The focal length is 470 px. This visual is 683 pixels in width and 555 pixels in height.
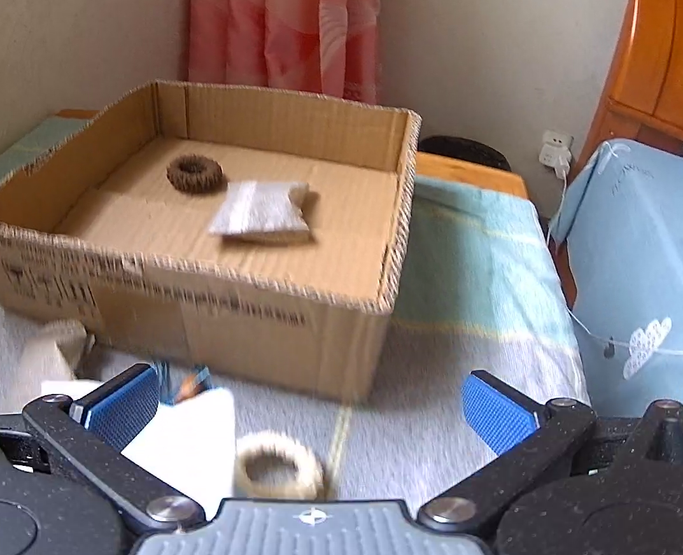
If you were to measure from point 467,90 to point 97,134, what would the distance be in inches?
40.67

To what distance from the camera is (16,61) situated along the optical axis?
15.54 inches

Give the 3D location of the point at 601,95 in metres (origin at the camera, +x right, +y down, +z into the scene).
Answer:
(0.650, -0.442, 0.983)

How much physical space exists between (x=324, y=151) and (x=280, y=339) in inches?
9.55

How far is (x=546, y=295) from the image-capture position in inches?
13.13

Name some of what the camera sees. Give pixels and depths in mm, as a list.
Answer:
- dark brown scrunchie [195, 174]: 369 mm
- cream scrunchie [279, 473]: 217 mm
- small grey sachet [260, 217]: 309 mm

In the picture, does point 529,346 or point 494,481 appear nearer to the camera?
point 494,481

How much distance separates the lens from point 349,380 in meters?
0.233

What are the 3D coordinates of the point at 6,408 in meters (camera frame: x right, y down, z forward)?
(-0.189, 0.077, 0.213)

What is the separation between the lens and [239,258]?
0.996ft

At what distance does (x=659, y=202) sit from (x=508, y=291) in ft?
2.084

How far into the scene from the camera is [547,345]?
0.960ft

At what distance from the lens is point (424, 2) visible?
3.311ft

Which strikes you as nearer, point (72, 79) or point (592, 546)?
point (592, 546)

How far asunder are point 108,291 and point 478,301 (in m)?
0.236

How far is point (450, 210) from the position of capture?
39.9cm

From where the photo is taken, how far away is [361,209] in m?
0.367

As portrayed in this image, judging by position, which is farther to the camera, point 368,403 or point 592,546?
point 368,403
